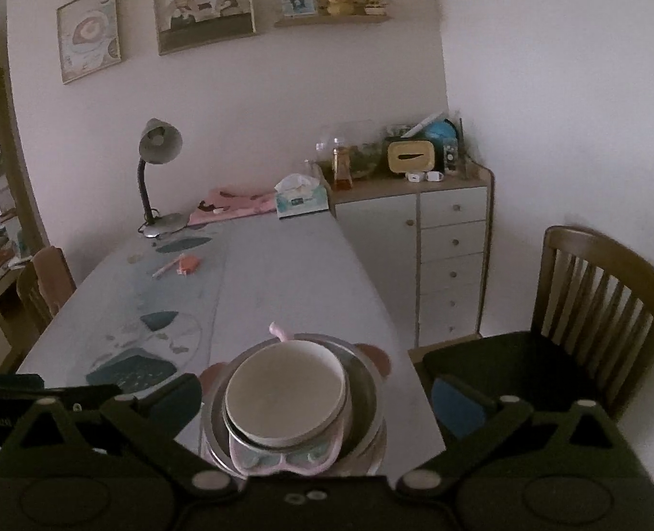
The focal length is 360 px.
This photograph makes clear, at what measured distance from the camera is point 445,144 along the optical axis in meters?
1.285

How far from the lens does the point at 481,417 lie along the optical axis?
8.4cm

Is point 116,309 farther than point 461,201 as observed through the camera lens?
No

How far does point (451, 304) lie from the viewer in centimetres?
141.3

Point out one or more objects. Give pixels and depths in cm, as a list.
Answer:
- dark wooden chair [599,313]: 74.9 cm
- cream bowl [285,392]: 32.0 cm
- white drawer cabinet [451,255]: 131.3 cm
- steel bowl [367,385]: 35.4 cm
- pink patterned bowl [285,462]: 26.8 cm

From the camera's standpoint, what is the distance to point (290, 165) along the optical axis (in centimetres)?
141.6

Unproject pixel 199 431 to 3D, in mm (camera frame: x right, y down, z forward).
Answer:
(-168, 216, 412)

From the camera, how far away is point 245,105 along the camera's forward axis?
128.5 cm

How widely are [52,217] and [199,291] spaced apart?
114.7 cm

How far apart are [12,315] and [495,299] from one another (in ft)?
11.587

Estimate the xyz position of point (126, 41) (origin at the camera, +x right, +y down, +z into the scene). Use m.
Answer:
(-0.787, -0.919, 1.054)

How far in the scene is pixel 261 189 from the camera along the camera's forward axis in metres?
1.439

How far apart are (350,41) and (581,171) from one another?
98.5cm

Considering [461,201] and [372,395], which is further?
[461,201]

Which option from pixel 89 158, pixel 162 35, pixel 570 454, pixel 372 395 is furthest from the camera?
pixel 89 158

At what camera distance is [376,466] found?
311mm

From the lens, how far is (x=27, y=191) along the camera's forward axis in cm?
220.8

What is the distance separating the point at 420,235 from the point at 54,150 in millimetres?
1568
